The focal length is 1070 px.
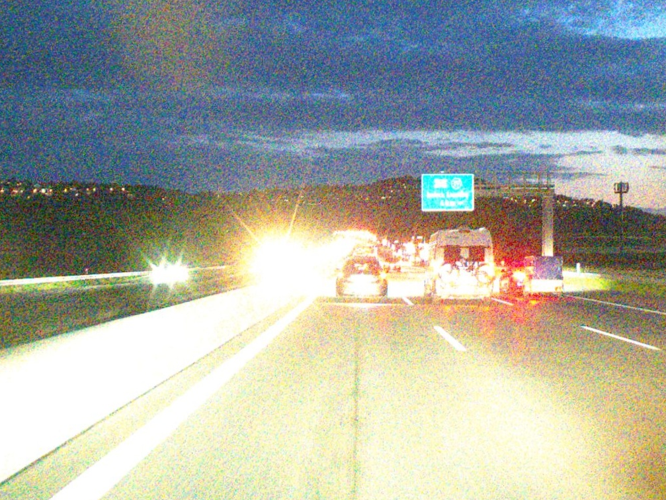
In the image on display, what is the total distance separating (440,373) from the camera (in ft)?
47.8

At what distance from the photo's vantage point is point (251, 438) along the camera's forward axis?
9.24m

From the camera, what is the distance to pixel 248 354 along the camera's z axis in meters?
17.1

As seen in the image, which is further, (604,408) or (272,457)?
(604,408)

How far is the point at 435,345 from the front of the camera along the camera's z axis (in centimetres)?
1930

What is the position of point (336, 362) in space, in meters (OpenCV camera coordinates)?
(0.07, 1.60, 15.94)

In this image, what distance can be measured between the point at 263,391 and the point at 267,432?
9.60ft

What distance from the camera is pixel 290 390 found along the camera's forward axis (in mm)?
12515

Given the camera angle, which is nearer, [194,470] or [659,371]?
[194,470]

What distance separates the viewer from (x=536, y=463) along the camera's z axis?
26.5 feet

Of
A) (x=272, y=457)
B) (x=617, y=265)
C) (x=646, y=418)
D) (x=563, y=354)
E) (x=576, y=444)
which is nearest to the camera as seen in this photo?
(x=272, y=457)

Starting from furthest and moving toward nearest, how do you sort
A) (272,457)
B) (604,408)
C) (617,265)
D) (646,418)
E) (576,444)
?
(617,265) → (604,408) → (646,418) → (576,444) → (272,457)

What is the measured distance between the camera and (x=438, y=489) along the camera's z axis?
7.15 meters

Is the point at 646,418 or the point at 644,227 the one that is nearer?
the point at 646,418

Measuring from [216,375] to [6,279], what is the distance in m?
62.2

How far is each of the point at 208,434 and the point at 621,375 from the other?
23.3 feet

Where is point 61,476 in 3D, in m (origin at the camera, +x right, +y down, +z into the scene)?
(-1.92, 1.53, 7.67)

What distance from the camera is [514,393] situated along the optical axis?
12.4 m

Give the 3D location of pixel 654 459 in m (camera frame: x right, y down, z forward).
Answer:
(2.51, 1.56, 8.22)

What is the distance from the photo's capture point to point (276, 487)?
23.8 ft

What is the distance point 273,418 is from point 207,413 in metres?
0.76

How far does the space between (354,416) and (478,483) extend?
3193mm

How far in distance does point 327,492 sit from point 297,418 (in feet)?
11.2
